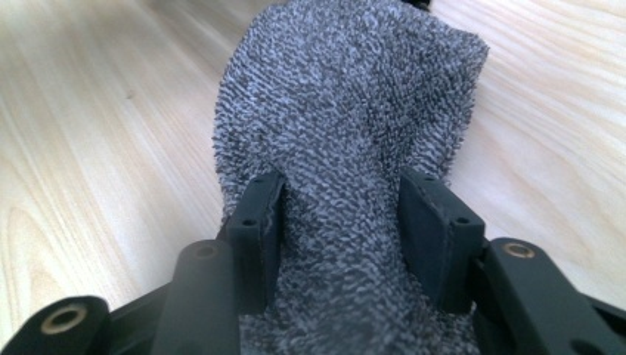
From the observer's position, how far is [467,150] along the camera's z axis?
12.8cm

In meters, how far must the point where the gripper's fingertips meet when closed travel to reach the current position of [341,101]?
0.034

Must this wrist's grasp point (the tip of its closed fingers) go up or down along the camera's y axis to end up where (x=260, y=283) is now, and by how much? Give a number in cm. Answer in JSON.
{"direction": "down", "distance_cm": 1.7}

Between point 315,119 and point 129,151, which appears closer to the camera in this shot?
point 315,119

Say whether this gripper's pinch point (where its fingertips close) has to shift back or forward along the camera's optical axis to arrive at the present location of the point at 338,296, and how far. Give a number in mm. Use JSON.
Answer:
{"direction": "back", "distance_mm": 32}

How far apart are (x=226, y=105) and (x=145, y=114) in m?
0.076

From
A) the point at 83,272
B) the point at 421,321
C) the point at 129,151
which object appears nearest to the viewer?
the point at 421,321

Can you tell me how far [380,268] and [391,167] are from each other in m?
0.038

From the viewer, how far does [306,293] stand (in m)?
0.084

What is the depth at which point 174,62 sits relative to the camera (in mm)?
187

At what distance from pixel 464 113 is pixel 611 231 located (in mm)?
64

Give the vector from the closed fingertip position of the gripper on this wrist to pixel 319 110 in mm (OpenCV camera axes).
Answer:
(-6, -30, 0)

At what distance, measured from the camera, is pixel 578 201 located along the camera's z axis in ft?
0.381

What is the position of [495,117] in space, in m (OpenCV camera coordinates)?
(0.078, -0.025, 0.136)

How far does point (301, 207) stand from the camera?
0.094m

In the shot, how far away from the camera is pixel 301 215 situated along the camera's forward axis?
93 mm

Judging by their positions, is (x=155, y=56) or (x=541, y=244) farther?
(x=155, y=56)

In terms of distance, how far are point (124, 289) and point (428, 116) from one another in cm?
14.2

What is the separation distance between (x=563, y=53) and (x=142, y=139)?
0.676 ft

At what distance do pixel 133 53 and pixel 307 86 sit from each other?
142 mm

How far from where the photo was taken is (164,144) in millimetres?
164

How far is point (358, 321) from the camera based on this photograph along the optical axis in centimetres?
7.7

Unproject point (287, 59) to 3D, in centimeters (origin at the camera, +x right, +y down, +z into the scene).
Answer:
(-1.0, -4.6, 12.7)

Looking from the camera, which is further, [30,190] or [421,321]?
[30,190]

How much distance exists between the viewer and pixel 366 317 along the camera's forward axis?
76 millimetres

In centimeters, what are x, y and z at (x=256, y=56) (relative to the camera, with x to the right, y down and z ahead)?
(-2.3, -4.9, 13.2)

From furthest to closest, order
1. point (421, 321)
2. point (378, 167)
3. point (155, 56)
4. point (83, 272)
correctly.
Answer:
point (155, 56) > point (83, 272) > point (378, 167) > point (421, 321)
